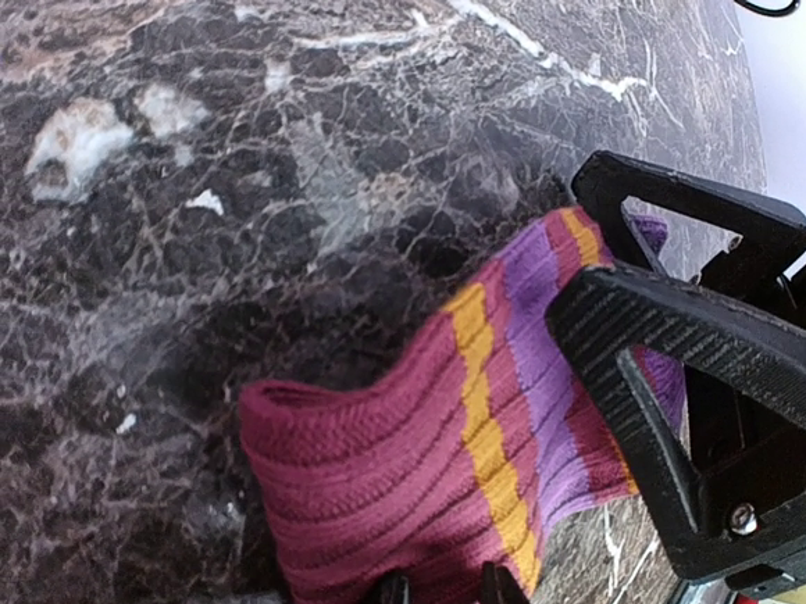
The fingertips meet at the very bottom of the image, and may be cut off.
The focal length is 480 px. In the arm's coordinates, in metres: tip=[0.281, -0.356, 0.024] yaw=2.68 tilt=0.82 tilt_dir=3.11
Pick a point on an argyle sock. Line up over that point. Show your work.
Argyle sock: pixel (437, 471)
Where the gripper would land: (443, 583)
Error right in the picture ≈ -0.003 m
Error up in the picture ≈ 0.028 m
Picture right, in the arm's axes = (cos(yaw), sin(yaw)) = (cos(2.68), sin(2.68)) = (-0.895, 0.445)
Picture up, in the arm's axes = (-sin(yaw), cos(yaw)) = (-0.445, -0.895)
Move = error right × picture right + error up × picture up = -0.003 × (-0.895, 0.445) + 0.028 × (-0.445, -0.895) = (-0.010, -0.026) m
Goal = tip + move = (0.281, -0.356) + (-0.010, -0.026) = (0.271, -0.382) m
Distance to move = √((-0.010)² + (-0.026)²) = 0.028 m
Lined up before moving (within 0.02 m)? 0.028 ≥ 0.02, so no
